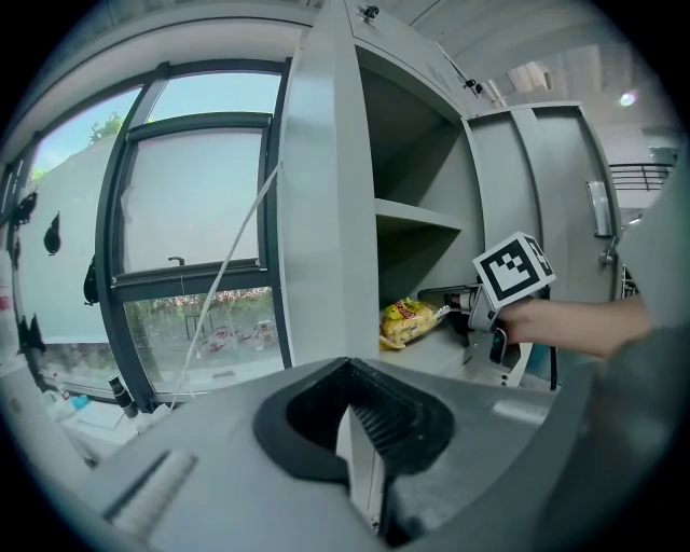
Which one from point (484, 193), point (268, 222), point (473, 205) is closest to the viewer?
point (484, 193)

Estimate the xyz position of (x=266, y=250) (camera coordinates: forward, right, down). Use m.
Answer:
(0.689, -0.363, -0.125)

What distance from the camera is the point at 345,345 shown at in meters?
0.109

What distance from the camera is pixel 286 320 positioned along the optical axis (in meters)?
0.713

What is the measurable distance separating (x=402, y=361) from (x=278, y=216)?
712 millimetres

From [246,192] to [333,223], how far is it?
0.820m

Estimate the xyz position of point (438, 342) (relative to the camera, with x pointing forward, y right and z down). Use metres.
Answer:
(0.238, 0.151, 0.107)

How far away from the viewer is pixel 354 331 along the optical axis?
109 mm

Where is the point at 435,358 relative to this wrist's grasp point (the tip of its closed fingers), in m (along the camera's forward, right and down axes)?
(0.085, 0.114, 0.058)

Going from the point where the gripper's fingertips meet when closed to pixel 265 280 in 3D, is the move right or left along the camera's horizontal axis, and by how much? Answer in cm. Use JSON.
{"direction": "left", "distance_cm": 37.5}

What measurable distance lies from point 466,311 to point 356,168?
22.1cm

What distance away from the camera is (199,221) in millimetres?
573

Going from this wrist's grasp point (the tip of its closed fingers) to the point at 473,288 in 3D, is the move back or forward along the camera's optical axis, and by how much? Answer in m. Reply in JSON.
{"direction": "forward", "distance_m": 0.070}

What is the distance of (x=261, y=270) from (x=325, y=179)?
668 mm

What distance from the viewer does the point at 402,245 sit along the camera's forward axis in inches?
16.90

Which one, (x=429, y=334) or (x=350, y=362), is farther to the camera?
(x=429, y=334)

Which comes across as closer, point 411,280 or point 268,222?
point 411,280

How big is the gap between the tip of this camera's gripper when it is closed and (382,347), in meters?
0.142

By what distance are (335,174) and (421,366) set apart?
0.223 metres

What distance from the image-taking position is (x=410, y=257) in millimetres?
411

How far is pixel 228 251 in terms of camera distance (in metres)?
0.645

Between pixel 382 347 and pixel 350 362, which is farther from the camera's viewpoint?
pixel 382 347

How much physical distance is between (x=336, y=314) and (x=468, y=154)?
0.377m

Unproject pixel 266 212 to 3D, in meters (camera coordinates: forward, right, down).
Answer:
(0.668, -0.364, -0.298)

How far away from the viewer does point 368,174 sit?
0.348ft

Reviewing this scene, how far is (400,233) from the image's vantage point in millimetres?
428

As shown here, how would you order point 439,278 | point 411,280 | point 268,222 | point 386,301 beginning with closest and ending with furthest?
point 439,278
point 411,280
point 386,301
point 268,222
